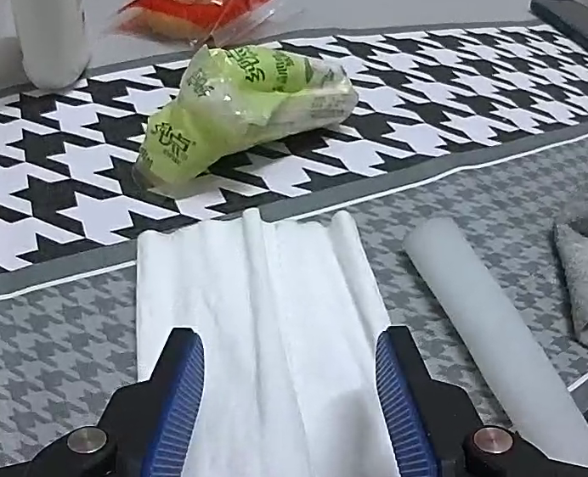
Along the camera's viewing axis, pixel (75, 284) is 16.4 centimetres out.
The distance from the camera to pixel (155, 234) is 17.5 centimetres.
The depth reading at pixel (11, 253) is 16.8 centimetres.
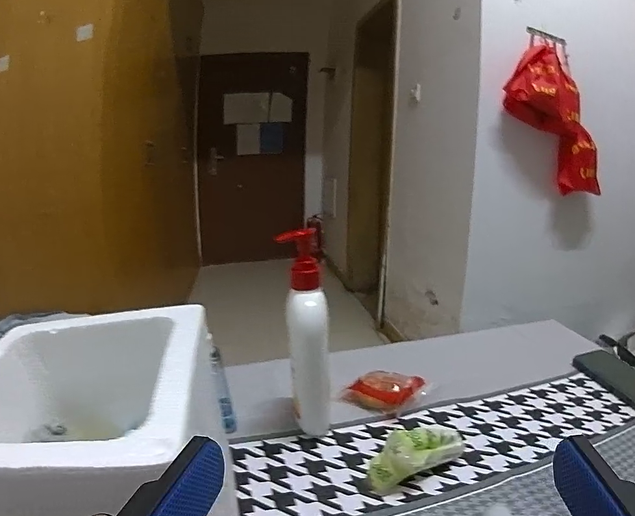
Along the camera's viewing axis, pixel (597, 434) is 32.6 centimetres out.
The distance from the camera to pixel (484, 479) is 29.4 centimetres.
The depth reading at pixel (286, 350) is 216.2 centimetres.
